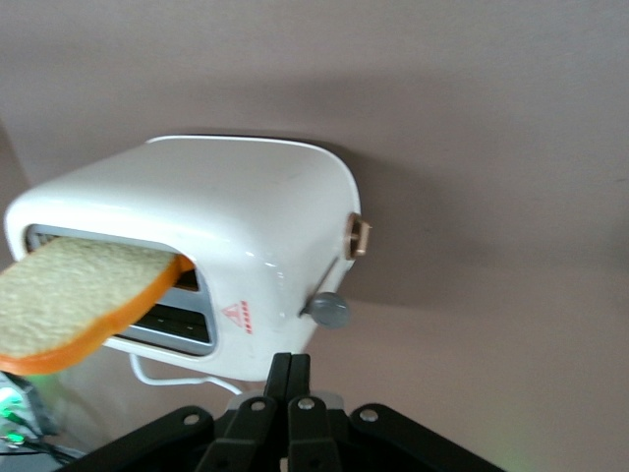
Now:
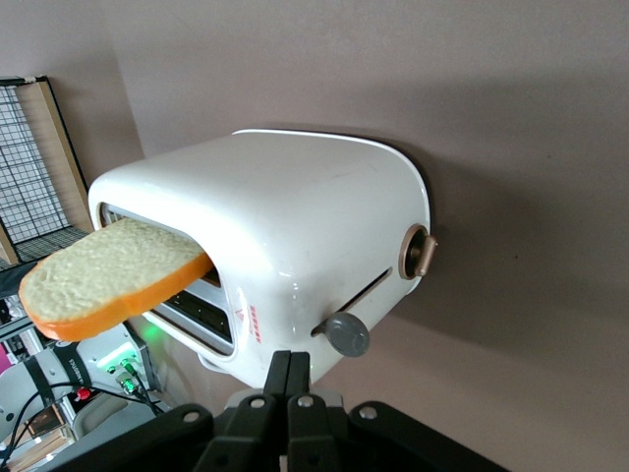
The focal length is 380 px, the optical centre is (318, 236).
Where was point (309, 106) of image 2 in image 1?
[235, 113]
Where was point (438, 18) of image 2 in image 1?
[354, 40]
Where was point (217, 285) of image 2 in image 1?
[194, 289]
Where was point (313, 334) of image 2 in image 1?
[300, 316]
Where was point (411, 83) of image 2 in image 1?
[333, 93]
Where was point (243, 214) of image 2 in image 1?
[228, 219]
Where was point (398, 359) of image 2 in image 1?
[335, 332]
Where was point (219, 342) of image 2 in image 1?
[194, 345]
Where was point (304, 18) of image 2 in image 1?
[226, 30]
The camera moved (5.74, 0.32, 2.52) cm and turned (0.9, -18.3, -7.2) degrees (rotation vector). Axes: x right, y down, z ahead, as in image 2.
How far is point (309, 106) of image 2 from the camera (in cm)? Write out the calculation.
Same point in image 1: (235, 113)
Lens distortion: small
Without the rotation = (235, 113) rotated by (-0.9, 18.3, 7.2) degrees = (373, 119)
Parallax in x = 373 - 309 = 64 px
Pixels from centre = 373 - 318 = 55 px
Depth = (focal length * move right - pixels from centre * move ahead) / parallax = (380 * 5.74 - 55 * 2.52) / 64 = (2181.2 - 138.6) / 64 = 2042.6 / 64 = 31.9 cm
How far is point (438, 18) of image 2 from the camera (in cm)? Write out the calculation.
Same point in image 1: (354, 40)
Lens distortion: small
Without the rotation = (354, 40) rotated by (-0.9, 18.3, 7.2) degrees = (511, 43)
Parallax in x = 511 - 438 = 73 px
Pixels from centre = 511 - 318 = 193 px
Depth = (focal length * move right - pixels from centre * move ahead) / parallax = (380 * 5.74 - 193 * 2.52) / 73 = (2181.2 - 486.36) / 73 = 1694.84 / 73 = 23.2 cm
